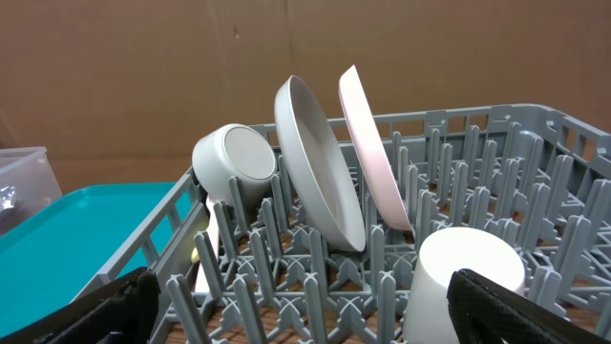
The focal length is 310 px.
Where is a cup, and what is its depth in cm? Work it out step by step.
Pixel: (232, 152)
Endpoints: (215, 131), (257, 202)
Size in the image = √((257 − 215)² + (202 − 131)²) = 82 px
Real size ≈ 10.5 cm
Distance = focal length × real size ÷ size in the image = 310 × 10.5 ÷ 82 = 39.7 cm
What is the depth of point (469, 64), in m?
0.514
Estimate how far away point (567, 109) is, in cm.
51.7
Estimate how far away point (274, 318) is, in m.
0.287
